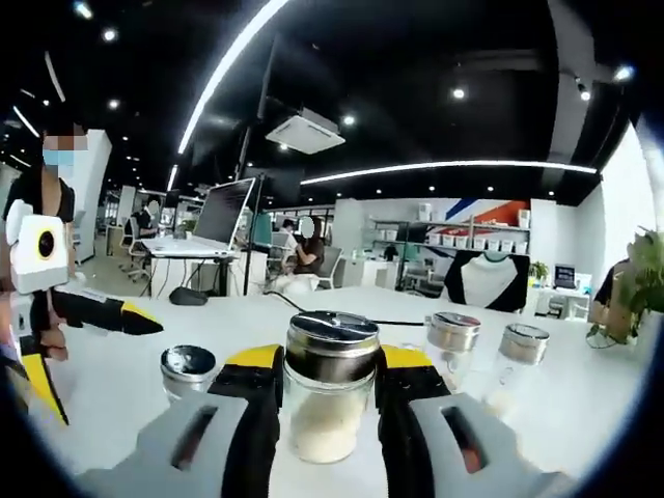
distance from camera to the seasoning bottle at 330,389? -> 3.3 in
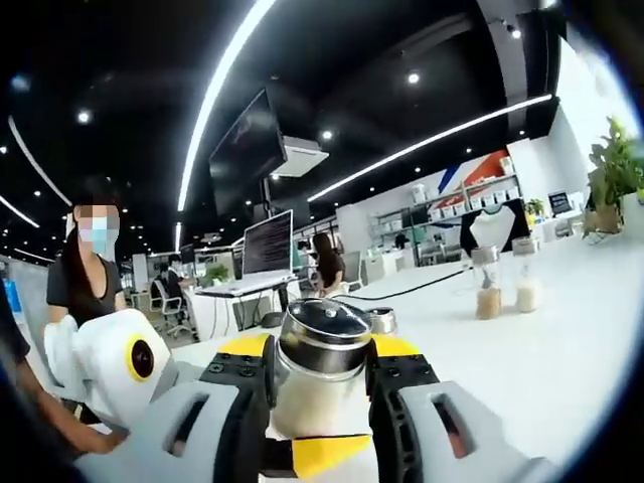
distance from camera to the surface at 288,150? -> 112.4 in
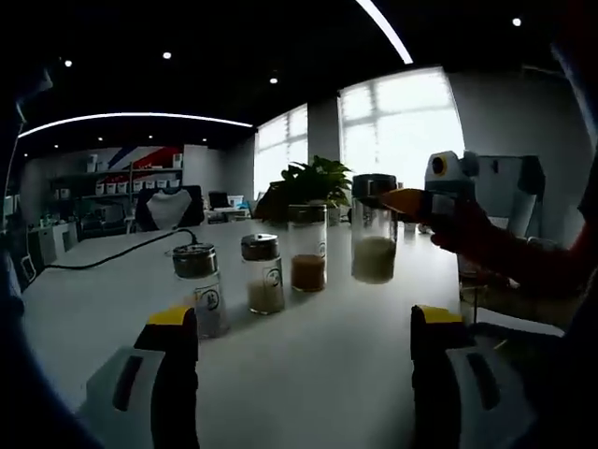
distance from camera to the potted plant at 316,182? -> 37.6 in
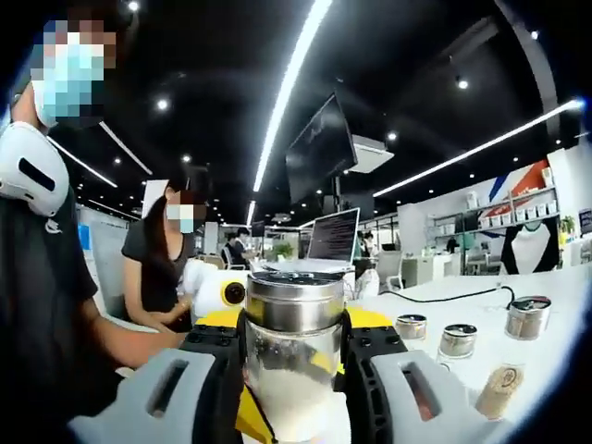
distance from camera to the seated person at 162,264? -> 20.6 in
